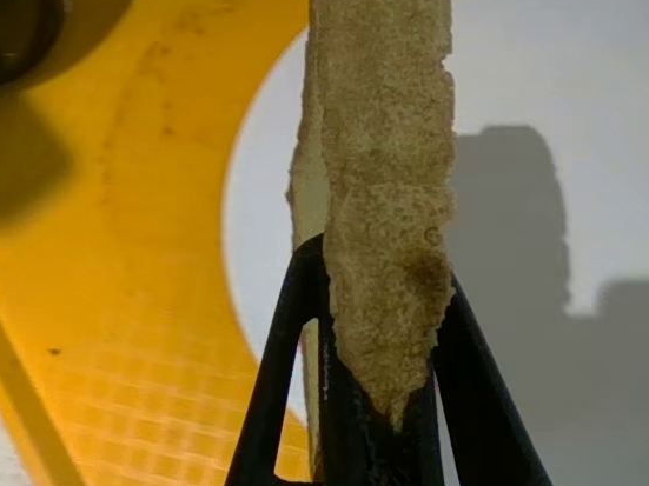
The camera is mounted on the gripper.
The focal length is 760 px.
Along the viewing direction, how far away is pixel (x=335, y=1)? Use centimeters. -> I'd say 8.5 centimeters.
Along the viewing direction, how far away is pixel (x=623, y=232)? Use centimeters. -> I'd say 24.6 centimeters.
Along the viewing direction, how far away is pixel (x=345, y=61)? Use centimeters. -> I'd say 8.1 centimeters.
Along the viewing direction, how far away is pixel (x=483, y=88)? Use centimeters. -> I'd say 26.5 centimeters.
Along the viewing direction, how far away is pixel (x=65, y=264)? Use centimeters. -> I'd say 28.1 centimeters.
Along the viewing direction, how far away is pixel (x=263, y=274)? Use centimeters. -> I'd say 25.5 centimeters.
